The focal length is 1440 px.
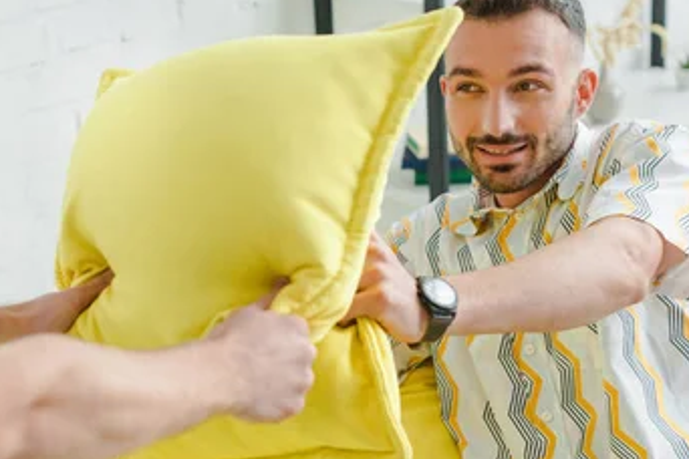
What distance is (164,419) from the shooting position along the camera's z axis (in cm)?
110

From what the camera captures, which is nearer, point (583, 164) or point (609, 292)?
point (609, 292)

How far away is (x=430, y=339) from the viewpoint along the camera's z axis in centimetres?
155

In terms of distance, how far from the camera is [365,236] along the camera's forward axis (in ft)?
4.43

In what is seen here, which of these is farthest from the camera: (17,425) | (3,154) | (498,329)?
(3,154)

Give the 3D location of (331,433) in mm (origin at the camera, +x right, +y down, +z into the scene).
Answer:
(-13, 199, 1399)

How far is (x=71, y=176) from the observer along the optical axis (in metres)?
1.51

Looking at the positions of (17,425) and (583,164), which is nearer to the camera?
(17,425)

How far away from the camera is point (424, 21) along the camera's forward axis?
1.41m

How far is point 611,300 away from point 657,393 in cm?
23

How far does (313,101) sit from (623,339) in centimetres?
65

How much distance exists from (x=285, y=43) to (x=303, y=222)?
201mm

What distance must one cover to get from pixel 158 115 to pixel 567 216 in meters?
0.71

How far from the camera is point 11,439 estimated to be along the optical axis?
3.28 ft

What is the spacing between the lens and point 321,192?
4.37 ft

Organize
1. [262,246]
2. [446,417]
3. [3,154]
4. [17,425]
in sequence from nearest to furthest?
1. [17,425]
2. [262,246]
3. [446,417]
4. [3,154]

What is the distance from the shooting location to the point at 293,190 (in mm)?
1319

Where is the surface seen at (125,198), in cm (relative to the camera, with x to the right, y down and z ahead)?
(-21, -3, 139)

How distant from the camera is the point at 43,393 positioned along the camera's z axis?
3.36ft

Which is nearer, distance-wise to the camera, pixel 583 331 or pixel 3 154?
pixel 583 331

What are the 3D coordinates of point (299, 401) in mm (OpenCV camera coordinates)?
(-39, 149, 1244)

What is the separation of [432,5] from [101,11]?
25.2 inches

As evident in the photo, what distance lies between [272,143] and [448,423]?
2.37 feet
